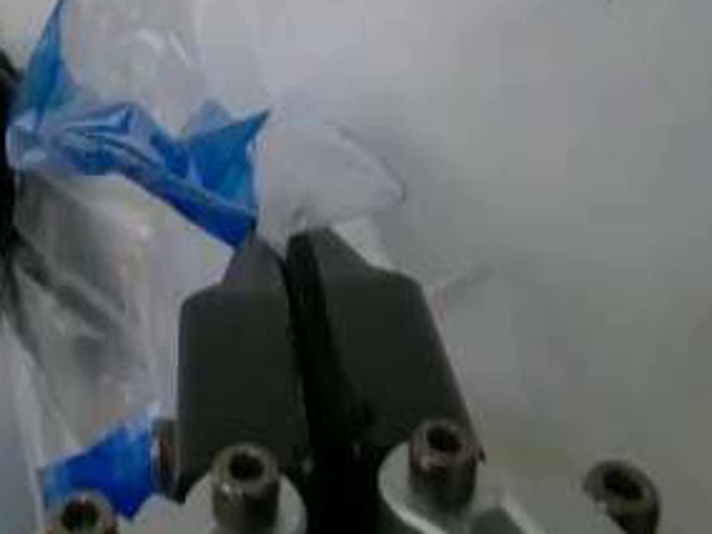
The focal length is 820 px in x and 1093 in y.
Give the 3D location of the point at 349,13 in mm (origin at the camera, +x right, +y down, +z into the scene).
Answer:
(-4, -79, 342)

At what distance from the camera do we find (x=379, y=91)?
1.147ft

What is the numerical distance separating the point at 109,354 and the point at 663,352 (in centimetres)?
23.6

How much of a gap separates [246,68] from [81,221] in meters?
0.09

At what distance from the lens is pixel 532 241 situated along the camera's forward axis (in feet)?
1.19

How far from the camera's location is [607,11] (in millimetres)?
337

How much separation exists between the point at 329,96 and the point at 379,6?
3.5 centimetres

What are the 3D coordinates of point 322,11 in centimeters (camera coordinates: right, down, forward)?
(-1.5, -8.0, 34.3)

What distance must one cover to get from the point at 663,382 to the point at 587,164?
79 millimetres

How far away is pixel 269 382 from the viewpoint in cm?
10.1

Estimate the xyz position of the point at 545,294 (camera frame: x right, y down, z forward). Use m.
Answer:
(0.078, 0.009, 0.367)

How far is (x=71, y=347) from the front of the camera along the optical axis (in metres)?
0.36

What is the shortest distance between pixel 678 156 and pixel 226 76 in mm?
183

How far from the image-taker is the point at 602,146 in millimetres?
350

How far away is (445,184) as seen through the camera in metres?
0.36

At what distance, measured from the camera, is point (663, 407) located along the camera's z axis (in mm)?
375

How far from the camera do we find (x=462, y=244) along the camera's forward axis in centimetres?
36.3

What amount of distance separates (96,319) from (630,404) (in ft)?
0.76
